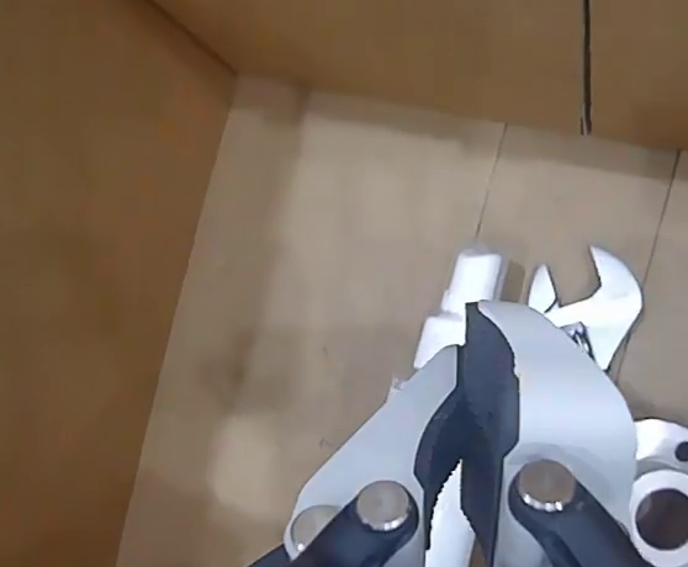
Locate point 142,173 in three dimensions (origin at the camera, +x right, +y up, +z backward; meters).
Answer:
(-0.071, 0.039, -0.236)

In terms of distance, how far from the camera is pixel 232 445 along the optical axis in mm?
244

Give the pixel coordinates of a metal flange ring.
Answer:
[681,512]

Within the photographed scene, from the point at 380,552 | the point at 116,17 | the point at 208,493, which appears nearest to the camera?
the point at 380,552

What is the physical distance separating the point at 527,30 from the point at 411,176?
0.08 meters

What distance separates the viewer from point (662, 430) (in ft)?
0.54

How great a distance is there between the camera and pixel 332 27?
195mm

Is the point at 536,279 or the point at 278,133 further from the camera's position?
the point at 278,133

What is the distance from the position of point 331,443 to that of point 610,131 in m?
0.15

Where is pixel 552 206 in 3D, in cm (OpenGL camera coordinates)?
(7.2, 2.8, -20.4)

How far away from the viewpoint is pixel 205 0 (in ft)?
0.68

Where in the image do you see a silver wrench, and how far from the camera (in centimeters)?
(599, 298), 18.8 centimeters

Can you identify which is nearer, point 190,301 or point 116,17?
point 116,17

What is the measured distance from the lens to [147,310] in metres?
0.25

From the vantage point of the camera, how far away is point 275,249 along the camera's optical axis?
0.814ft

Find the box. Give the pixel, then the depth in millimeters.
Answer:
(11, 339), 200 millimeters

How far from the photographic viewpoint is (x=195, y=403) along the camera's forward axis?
0.833ft

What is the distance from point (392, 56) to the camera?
0.650ft

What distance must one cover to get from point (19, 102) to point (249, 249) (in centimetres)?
9.0

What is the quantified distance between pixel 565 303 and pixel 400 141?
0.09 meters
